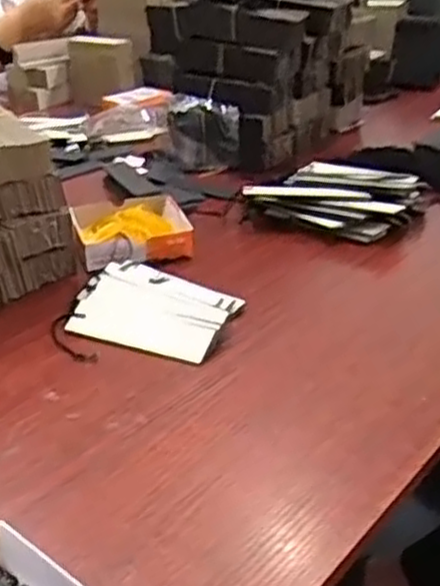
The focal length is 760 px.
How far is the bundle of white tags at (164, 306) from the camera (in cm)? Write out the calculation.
Edges: (78, 294), (222, 330)
True size ≈ 12.6 cm
Apparent size = sqrt((222 - 78)^2 + (330 - 294)^2) = 148 px
Depth = focal length * true size / apparent size = 760 * 12.6 / 148 = 64.7 cm
